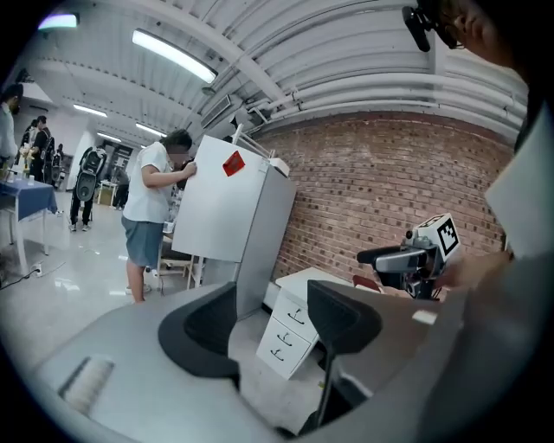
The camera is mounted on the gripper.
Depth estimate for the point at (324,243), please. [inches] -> About 46.7 inches.
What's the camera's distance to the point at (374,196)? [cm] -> About 97.7 centimetres.
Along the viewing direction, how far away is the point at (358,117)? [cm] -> About 113.4 centimetres.
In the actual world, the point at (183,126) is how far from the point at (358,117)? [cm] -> About 419.9 centimetres.
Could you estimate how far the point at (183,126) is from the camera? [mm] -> About 2816 millimetres.
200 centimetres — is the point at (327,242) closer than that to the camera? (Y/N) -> Y.
